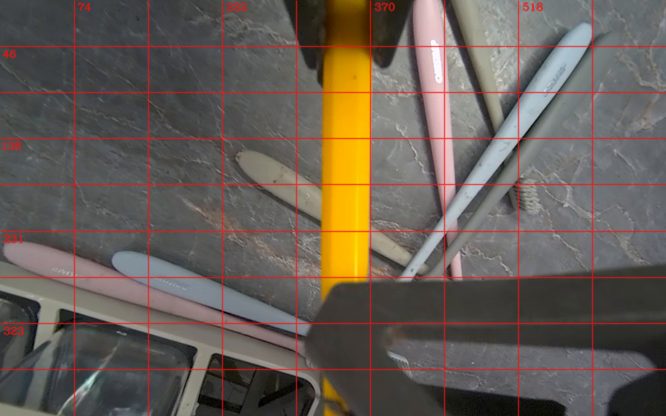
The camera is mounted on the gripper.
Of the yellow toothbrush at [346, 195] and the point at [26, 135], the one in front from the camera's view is the yellow toothbrush at [346, 195].
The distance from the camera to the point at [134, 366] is eight inches.
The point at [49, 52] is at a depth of seven inches.
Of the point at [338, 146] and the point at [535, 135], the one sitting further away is the point at [535, 135].
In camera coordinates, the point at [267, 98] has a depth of eight inches.
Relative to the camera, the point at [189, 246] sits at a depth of eight inches.
